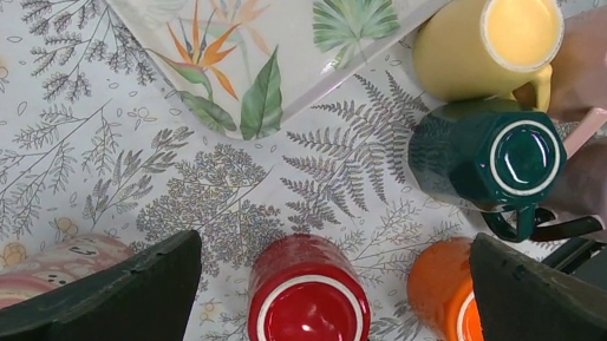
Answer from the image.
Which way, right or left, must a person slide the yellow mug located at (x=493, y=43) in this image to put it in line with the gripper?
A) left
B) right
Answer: A
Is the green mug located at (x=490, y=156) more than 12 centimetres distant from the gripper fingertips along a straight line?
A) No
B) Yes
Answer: B
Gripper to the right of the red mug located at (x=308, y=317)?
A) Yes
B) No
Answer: A
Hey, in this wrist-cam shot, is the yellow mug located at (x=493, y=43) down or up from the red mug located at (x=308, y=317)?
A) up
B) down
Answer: A
